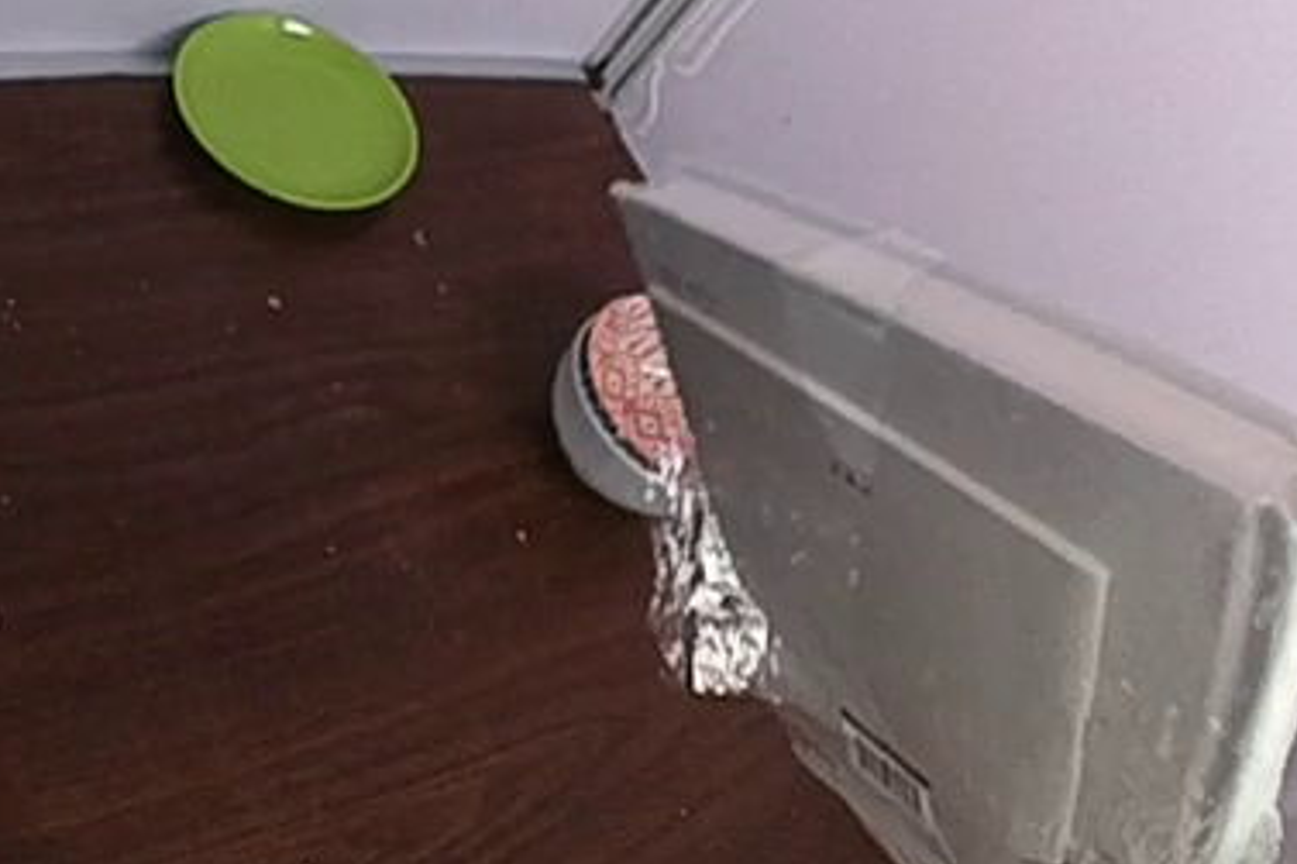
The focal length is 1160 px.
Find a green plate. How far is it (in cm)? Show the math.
Position in the image: (283, 101)
Endpoints: (181, 55), (412, 171)
Size in the image = sqrt((412 - 181)^2 + (171 - 55)^2) = 258 px
Real size: about 15.0 cm
Distance from the camera = focal length * real size / size in the image = 1160 * 15.0 / 258 = 67.4 cm
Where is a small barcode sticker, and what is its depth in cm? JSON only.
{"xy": [879, 765], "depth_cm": 24.6}
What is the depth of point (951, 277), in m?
0.16
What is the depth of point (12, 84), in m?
0.56
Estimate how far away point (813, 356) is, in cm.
18.1
